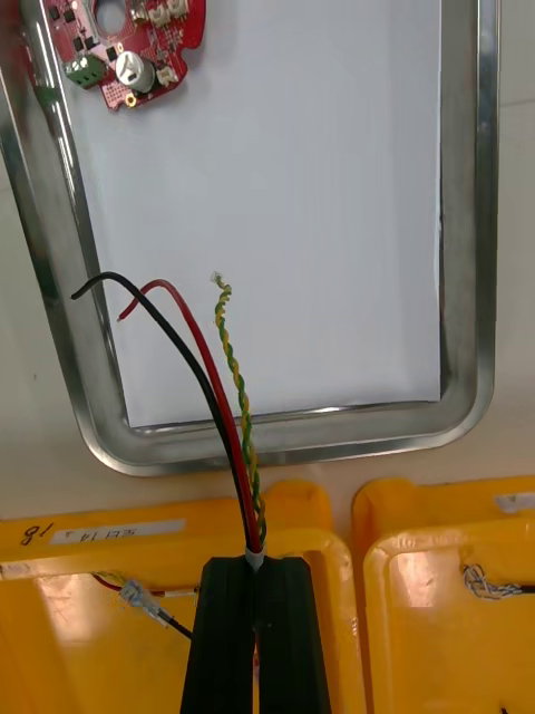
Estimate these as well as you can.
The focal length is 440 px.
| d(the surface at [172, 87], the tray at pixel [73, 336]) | 14.9 centimeters. |
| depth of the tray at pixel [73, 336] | 26.0 centimeters. |
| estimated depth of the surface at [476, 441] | 30.3 centimeters. |
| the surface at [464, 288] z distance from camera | 26.0 centimeters. |
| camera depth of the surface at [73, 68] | 23.3 centimeters. |
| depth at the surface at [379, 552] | 25.2 centimeters. |
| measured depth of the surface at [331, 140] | 25.0 centimeters. |
